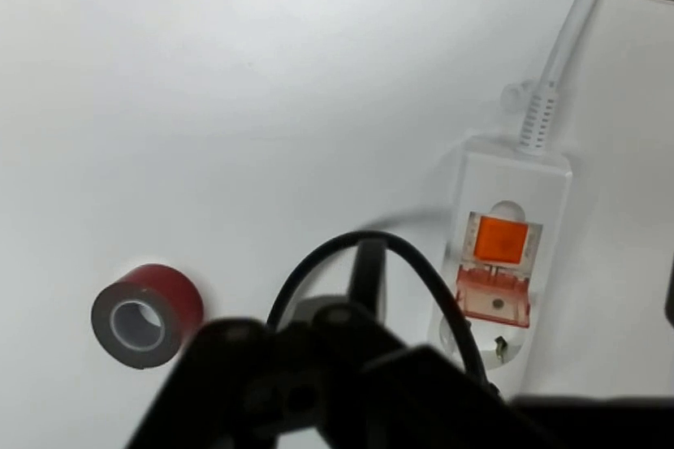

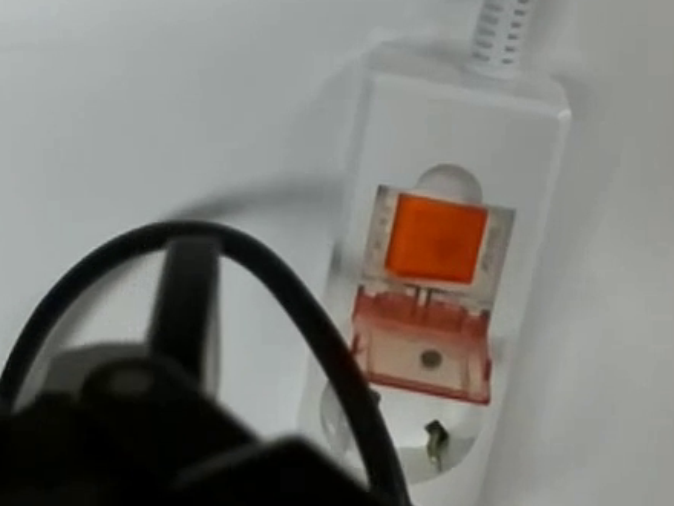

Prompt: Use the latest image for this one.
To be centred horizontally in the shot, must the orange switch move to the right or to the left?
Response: left

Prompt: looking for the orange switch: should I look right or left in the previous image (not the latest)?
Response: right

